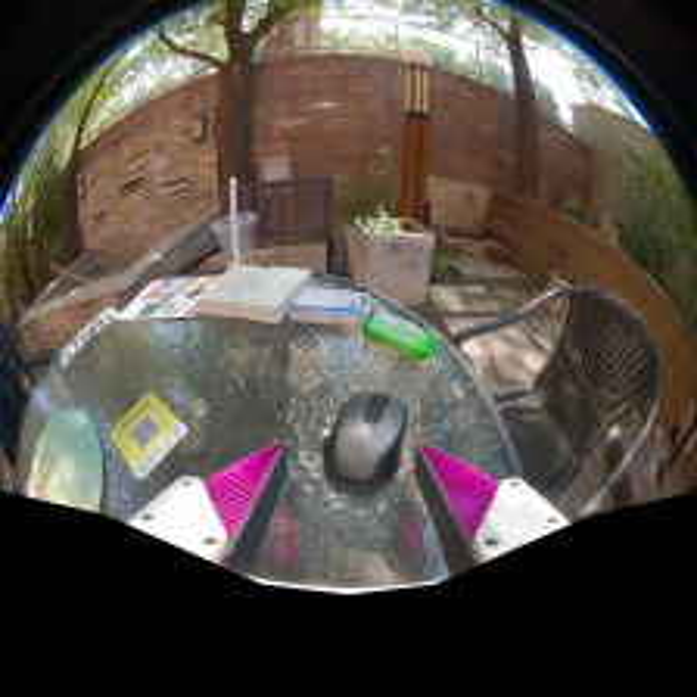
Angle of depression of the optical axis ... 41°
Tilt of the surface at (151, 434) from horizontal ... 1°
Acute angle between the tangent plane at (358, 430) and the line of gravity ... 83°
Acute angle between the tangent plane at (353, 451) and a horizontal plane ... 28°
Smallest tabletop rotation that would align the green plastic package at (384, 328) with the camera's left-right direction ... 33°
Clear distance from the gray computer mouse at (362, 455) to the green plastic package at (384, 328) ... 0.091 m
